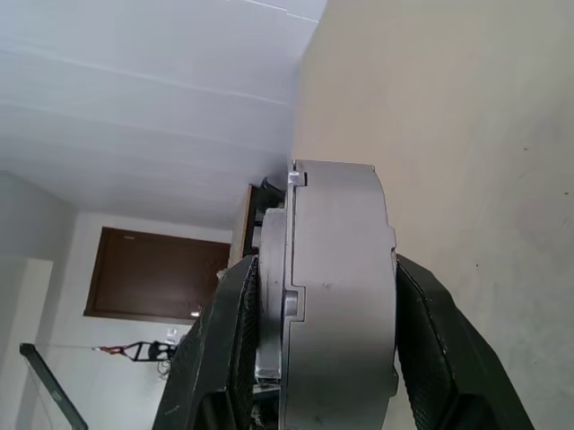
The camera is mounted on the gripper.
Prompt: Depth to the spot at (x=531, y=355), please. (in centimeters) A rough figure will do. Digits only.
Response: 17

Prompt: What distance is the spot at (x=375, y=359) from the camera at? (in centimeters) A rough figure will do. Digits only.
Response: 7

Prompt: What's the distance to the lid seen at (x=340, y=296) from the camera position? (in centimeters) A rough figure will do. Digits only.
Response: 8

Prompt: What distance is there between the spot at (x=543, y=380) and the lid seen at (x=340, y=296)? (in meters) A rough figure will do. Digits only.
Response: 0.15

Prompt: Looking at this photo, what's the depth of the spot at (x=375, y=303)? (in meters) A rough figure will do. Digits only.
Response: 0.08

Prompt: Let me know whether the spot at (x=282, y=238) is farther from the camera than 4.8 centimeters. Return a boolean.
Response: true

